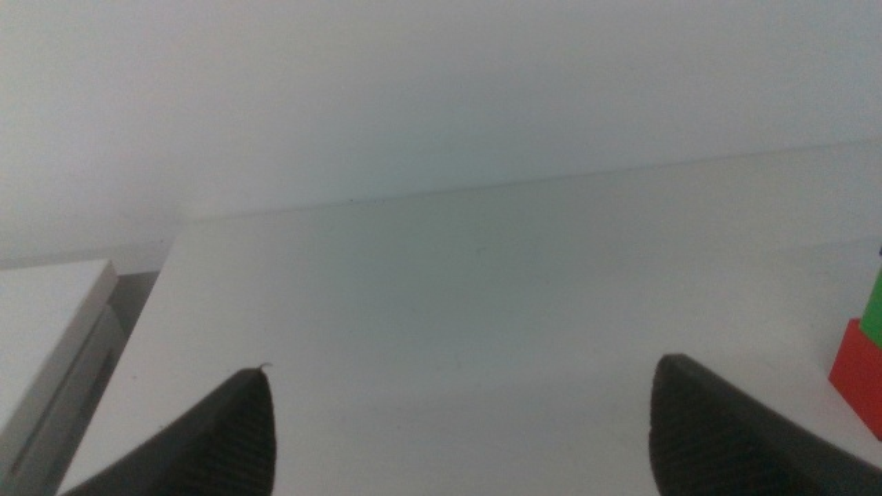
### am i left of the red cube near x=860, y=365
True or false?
true

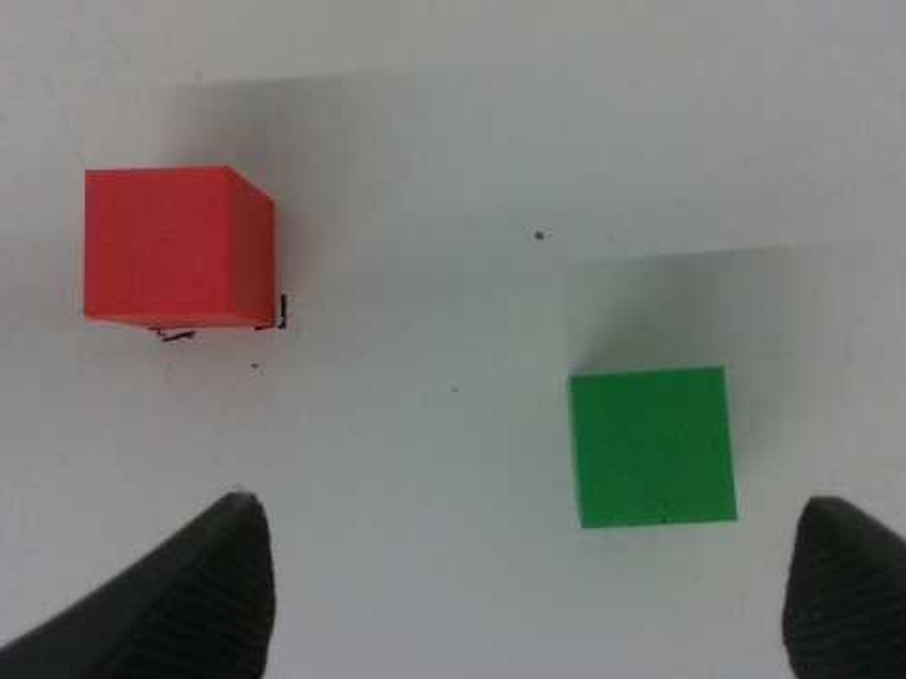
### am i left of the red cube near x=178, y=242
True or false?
false

